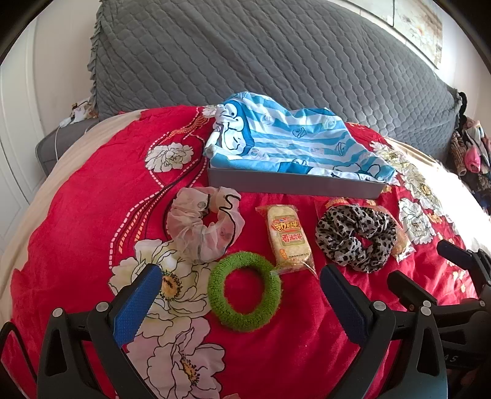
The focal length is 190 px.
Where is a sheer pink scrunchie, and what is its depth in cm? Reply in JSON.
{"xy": [204, 227], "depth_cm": 19.6}
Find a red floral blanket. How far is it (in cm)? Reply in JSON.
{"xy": [92, 190], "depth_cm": 23.0}
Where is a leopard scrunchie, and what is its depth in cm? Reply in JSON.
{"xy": [356, 238], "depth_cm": 18.2}
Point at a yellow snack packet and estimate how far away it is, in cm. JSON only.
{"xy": [288, 236], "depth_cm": 19.5}
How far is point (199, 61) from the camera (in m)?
0.482
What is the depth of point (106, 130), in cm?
40.2
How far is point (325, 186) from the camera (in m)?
0.267
